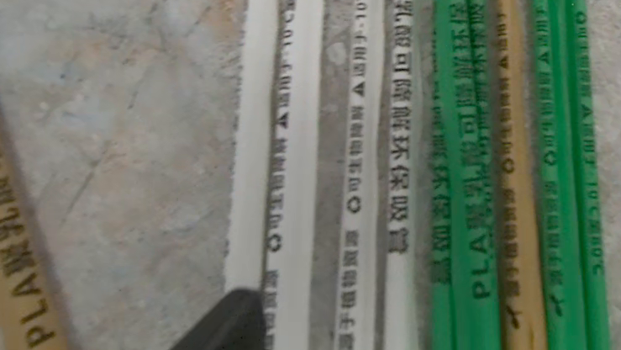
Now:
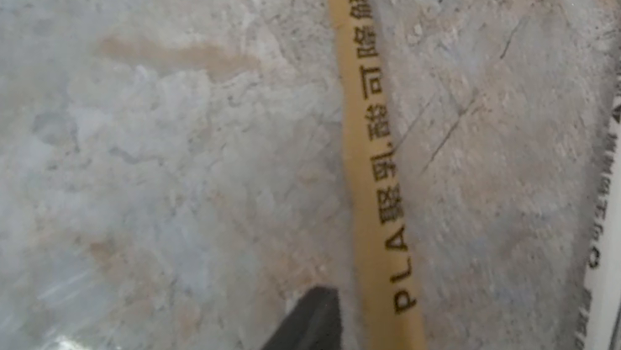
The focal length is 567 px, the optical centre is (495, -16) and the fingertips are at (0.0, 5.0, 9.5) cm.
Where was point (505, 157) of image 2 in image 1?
[143, 189]
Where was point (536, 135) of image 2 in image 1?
[171, 163]
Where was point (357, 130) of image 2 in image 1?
out of view
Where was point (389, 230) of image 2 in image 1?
[15, 281]
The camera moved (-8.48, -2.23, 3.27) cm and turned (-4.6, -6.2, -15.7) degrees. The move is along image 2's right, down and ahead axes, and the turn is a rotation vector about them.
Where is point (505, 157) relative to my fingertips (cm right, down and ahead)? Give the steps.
Same point in image 1: (143, 189)
Lens distortion: small
With the camera's turn undone = (143, 189) rotated by (4.6, 6.2, 15.7) degrees = (196, 43)
Shift in x = 196 - 505 = -309 px
Pixels from centre = 196 - 495 = -299 px
Depth = (focal length * move right - pixels from centre * move ahead) / shift = (567 * (-8.48) - (-299) * 3.27) / (-309) = (-4808.16 - (-977.73)) / (-309) = -3830.43 / (-309) = 12.4 cm
Right of the camera ~ 0.2 cm
Down from the camera ~ 3.5 cm
From the fingertips = (right, down, depth) - fingertips = (0.2, 3.5, 12.4) - (0.0, 5.0, 9.5) = (0.2, -1.5, 2.9) cm
If I closed now, would that point be between the fingertips? no
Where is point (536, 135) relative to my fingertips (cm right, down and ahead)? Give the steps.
Same point in image 1: (171, 163)
Lens distortion: small
With the camera's turn undone = (171, 163) rotated by (4.6, 6.2, 15.7) degrees = (224, 27)
Shift in x = 224 - 536 = -312 px
Pixels from centre = 224 - 495 = -271 px
Depth = (focal length * move right - pixels from centre * move ahead) / shift = (567 * (-8.48) - (-271) * 3.27) / (-312) = (-4808.16 - (-886.17)) / (-312) = -3921.99 / (-312) = 12.6 cm
Right of the camera ~ 0.9 cm
Down from the camera ~ 3.1 cm
From the fingertips = (right, down, depth) - fingertips = (0.9, 3.1, 12.6) - (0.0, 5.0, 9.5) = (0.9, -1.9, 3.1) cm
If I closed now, would that point be between the fingertips? no
